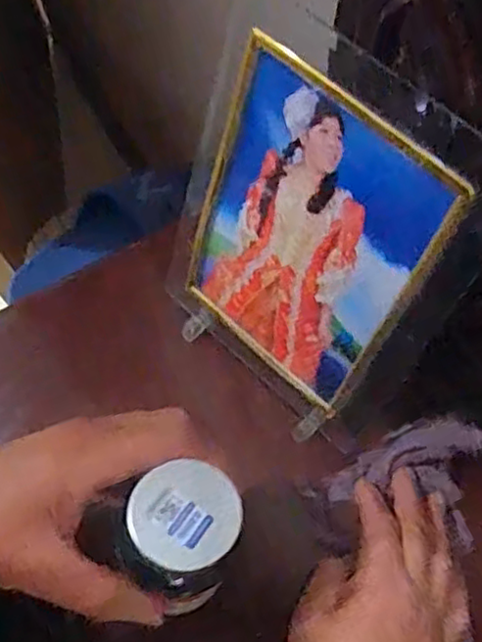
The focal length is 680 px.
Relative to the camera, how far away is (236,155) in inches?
15.52

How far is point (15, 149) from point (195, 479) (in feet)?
1.684

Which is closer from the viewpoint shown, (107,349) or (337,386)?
(337,386)

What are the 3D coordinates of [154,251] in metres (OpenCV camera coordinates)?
(-0.062, -0.050, 0.493)

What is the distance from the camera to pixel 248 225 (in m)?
0.413

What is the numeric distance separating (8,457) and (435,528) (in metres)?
0.247

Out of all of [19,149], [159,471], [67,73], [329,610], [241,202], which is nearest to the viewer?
[159,471]

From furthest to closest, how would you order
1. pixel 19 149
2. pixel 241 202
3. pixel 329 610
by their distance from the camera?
pixel 19 149 > pixel 241 202 > pixel 329 610

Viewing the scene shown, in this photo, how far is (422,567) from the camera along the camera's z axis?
0.364m

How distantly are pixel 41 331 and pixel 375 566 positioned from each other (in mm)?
290

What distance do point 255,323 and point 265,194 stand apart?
9.2cm

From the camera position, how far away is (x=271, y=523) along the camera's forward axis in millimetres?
441

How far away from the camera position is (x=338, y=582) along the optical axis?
35.3cm

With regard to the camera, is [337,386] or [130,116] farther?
[130,116]

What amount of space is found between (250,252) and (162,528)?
0.201 meters

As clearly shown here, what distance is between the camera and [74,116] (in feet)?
2.194

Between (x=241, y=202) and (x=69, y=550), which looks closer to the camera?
(x=69, y=550)

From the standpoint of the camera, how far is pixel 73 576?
0.288m

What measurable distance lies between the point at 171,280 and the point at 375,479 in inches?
7.70

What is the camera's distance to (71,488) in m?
0.291

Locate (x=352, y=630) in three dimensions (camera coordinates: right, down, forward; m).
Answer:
(0.057, 0.158, 0.334)

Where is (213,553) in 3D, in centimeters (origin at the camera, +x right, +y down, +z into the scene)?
(-1.1, 9.5, 27.2)

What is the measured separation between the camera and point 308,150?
0.360m
